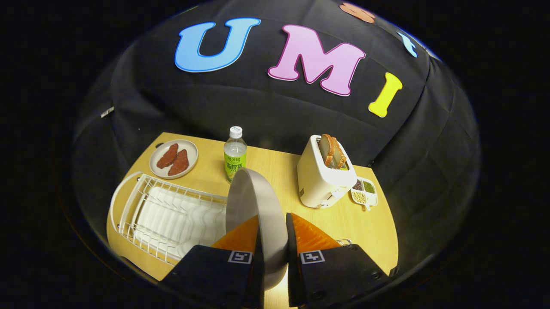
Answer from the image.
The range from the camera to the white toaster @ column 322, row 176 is 12.8in.
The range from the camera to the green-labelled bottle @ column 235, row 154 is 12.8in.
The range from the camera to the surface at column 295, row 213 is 15.5in.
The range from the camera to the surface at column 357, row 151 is 30.2in.
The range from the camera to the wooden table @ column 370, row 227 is 15.1in.
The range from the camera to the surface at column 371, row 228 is 15.1in.
